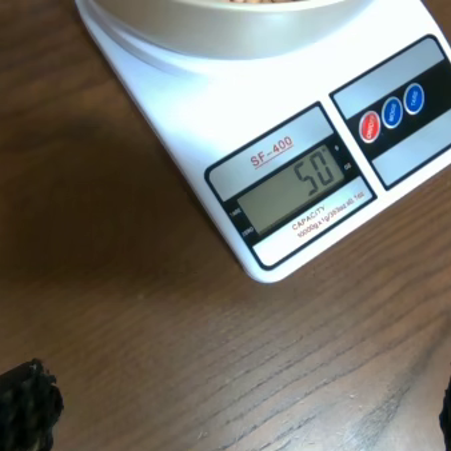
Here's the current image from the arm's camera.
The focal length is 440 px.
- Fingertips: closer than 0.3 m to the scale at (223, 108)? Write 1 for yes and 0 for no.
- 1
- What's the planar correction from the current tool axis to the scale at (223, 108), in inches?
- 0.5 in to the left, 1.5 in up
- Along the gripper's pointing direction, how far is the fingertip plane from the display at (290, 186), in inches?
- 4.9 in
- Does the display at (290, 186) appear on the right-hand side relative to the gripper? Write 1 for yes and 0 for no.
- 1
